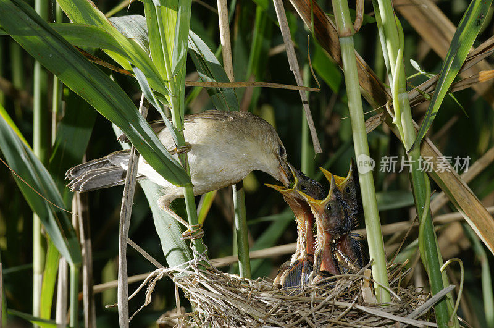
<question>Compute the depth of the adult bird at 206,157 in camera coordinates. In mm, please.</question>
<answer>315 millimetres</answer>
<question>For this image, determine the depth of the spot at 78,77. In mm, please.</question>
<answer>246 millimetres</answer>
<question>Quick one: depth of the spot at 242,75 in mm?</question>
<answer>392 millimetres</answer>
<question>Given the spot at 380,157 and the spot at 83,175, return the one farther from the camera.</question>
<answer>the spot at 380,157</answer>
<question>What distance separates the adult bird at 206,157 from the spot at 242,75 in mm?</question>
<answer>95 millimetres</answer>
